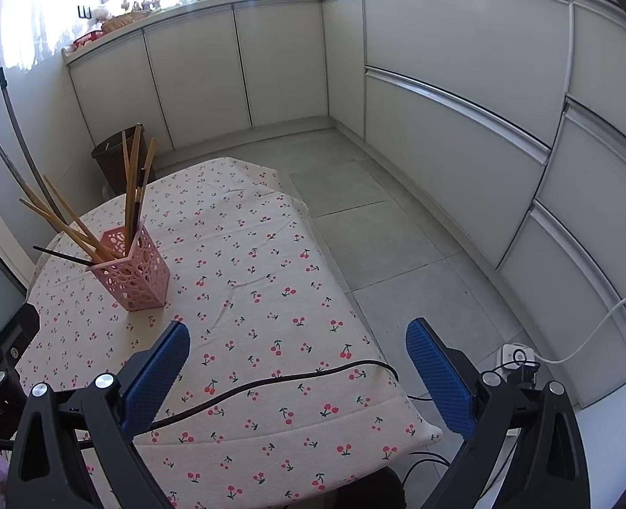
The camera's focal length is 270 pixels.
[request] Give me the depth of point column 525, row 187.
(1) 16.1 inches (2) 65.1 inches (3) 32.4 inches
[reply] 1
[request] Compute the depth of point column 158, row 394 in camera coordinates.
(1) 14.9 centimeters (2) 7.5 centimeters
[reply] 2
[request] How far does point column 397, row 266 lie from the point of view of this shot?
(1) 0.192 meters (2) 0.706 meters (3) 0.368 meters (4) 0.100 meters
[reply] 2
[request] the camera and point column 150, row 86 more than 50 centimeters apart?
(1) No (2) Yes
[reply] 2
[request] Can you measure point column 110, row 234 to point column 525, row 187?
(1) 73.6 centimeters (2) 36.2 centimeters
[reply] 1
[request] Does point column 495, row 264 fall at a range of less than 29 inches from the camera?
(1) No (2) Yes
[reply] 2
